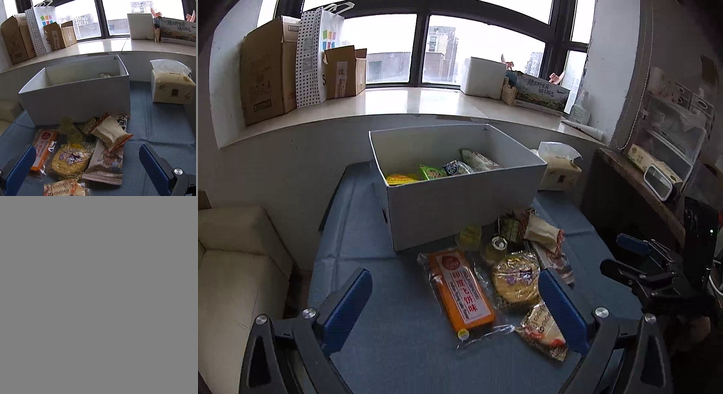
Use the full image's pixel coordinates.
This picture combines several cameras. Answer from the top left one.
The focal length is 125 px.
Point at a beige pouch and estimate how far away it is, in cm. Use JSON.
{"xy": [109, 133], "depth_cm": 23.6}
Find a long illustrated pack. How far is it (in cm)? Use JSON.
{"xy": [107, 161], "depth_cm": 20.9}
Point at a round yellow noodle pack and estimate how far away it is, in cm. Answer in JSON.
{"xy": [71, 159], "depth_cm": 23.1}
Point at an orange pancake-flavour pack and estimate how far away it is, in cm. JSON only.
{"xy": [44, 149], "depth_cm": 27.1}
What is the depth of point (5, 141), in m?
0.339
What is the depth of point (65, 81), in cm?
48.9
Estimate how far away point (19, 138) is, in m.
0.338
